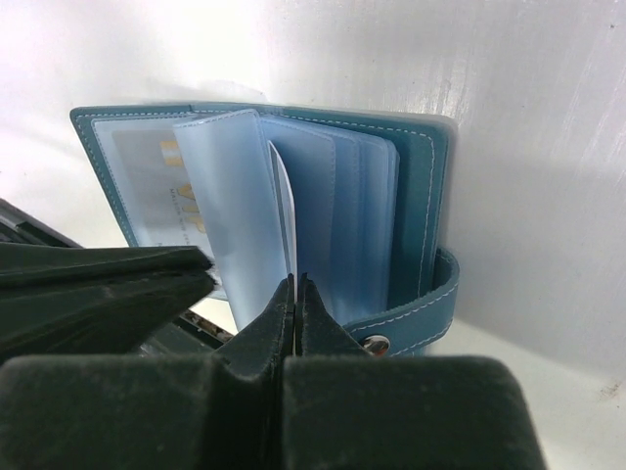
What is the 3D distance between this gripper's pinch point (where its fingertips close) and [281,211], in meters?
0.032

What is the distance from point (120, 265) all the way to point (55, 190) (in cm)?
22.7

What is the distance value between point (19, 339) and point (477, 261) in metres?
0.130

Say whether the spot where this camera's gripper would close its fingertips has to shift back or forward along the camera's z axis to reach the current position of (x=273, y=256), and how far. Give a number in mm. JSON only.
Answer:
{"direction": "forward", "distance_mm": 21}

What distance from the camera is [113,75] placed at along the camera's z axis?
182mm

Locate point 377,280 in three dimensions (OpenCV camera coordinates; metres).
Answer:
(0.022, 0.016, 0.141)

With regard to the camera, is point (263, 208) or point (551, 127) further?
point (263, 208)

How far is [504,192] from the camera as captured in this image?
0.110 metres

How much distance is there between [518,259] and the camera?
117 millimetres

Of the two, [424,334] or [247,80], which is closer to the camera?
[424,334]

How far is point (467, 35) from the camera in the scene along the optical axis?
96mm

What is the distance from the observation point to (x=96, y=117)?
16.2 cm

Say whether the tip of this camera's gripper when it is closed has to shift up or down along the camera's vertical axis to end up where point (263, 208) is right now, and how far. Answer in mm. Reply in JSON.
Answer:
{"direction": "up", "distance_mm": 32}

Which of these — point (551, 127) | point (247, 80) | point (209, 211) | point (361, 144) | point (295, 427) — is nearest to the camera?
point (295, 427)

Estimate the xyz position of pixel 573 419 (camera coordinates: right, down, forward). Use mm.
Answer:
(92, 65, 135)

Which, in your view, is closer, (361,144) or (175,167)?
(361,144)

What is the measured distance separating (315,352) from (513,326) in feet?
0.273

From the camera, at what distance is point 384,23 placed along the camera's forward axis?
10.5cm

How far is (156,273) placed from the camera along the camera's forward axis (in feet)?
0.406

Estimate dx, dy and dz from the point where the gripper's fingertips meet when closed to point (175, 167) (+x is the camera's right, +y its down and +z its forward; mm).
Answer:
(-55, -50, 18)

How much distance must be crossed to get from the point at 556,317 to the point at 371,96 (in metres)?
0.090

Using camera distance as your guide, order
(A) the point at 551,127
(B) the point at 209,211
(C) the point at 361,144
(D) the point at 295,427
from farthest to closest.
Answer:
(B) the point at 209,211 → (C) the point at 361,144 → (A) the point at 551,127 → (D) the point at 295,427

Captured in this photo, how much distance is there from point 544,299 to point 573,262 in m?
0.016

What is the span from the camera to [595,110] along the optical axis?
0.089m

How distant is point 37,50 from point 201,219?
140 millimetres

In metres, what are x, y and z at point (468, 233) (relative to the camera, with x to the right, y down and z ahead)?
(0.049, -0.001, 0.122)

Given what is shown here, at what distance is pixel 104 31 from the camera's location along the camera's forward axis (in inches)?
6.70
